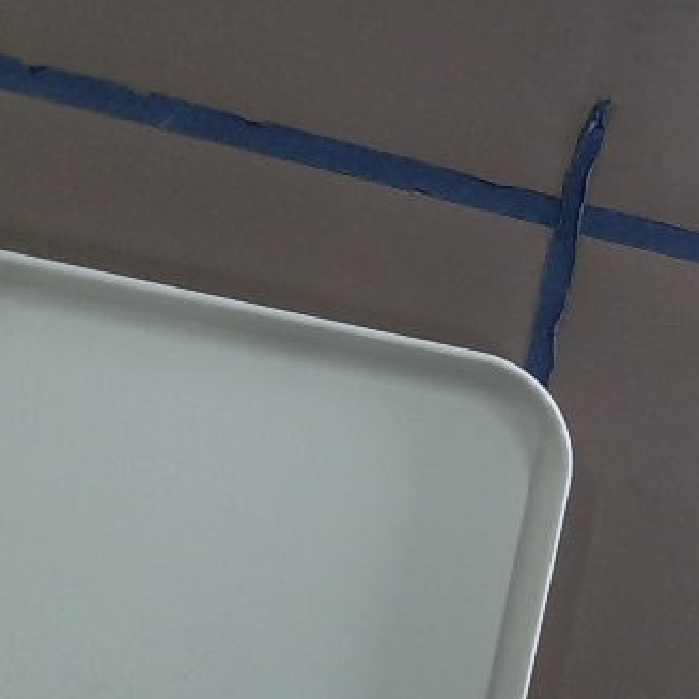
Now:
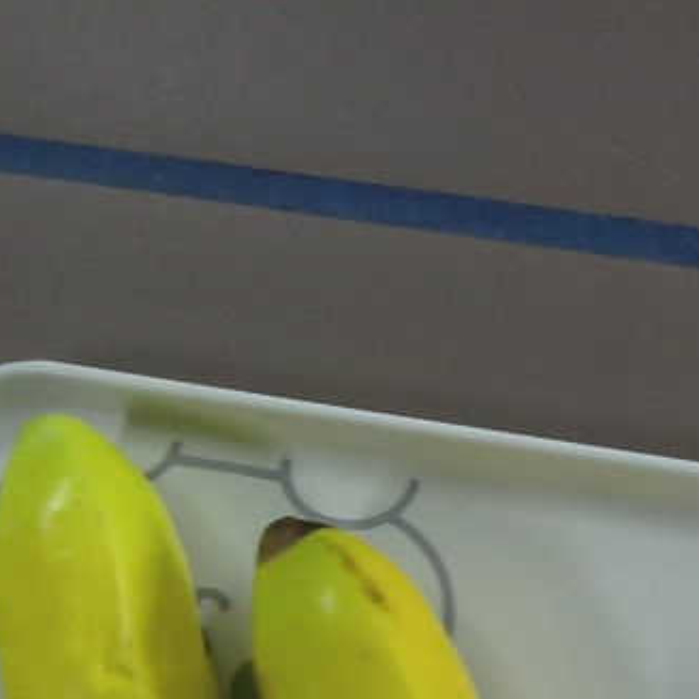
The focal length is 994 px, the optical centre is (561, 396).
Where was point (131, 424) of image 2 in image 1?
out of view
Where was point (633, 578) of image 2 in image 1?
out of view
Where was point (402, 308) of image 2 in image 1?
out of view
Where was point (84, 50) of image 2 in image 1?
out of view
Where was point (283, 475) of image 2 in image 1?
out of view
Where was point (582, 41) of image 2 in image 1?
out of view
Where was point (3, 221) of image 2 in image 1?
out of view
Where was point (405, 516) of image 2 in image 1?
out of view
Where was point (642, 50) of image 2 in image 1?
out of view
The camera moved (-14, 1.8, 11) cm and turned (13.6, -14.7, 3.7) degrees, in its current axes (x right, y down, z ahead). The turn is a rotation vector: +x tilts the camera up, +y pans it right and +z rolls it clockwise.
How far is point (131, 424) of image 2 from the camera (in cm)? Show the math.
In image 1: out of view, so can't triangulate
Depth ≈ 22.1 cm
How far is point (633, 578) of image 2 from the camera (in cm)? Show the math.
In image 1: out of view, so can't triangulate
Depth ≈ 20.8 cm
